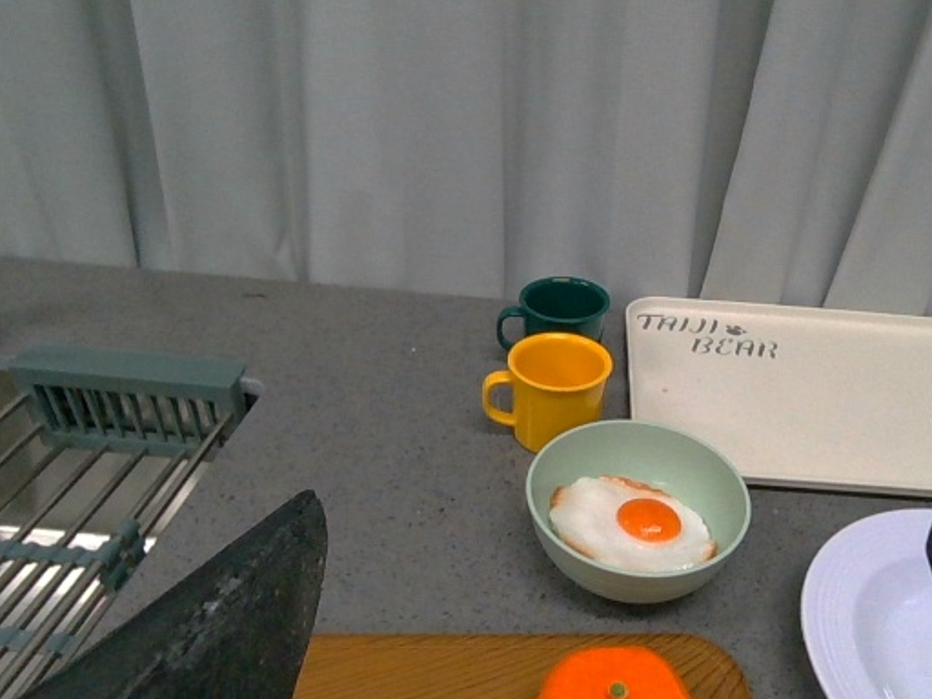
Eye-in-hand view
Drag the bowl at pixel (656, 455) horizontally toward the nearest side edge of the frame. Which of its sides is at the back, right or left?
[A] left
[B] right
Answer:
A
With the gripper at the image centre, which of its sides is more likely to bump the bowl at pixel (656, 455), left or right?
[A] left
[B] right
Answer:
B
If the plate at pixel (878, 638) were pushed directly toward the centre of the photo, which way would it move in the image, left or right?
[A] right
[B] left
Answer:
B
